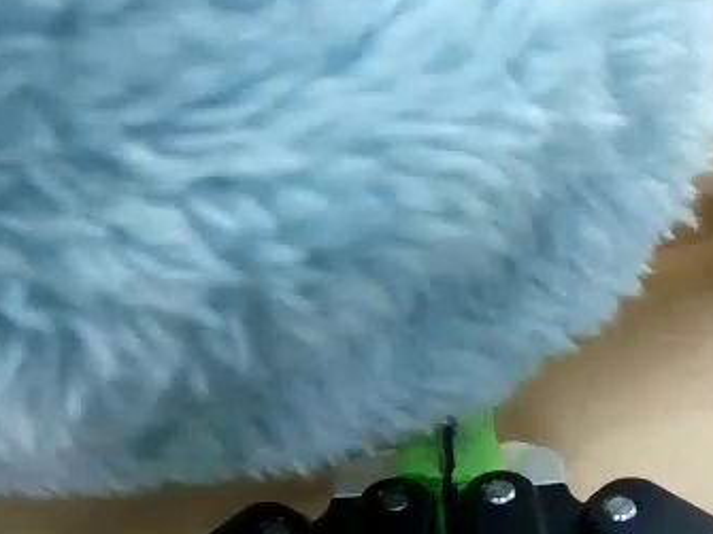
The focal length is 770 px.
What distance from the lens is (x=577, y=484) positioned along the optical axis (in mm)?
158

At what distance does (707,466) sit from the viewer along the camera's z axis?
0.526 ft

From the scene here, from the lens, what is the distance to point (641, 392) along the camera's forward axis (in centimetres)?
17.5

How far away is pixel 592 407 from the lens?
6.79 inches

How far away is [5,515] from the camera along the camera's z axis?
0.482ft

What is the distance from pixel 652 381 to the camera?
178 millimetres

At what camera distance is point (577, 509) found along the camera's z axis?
0.343 feet

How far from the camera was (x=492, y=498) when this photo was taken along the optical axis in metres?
0.10

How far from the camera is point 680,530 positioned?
3.66 inches

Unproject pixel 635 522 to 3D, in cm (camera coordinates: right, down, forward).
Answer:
(3.7, 3.6, 9.7)
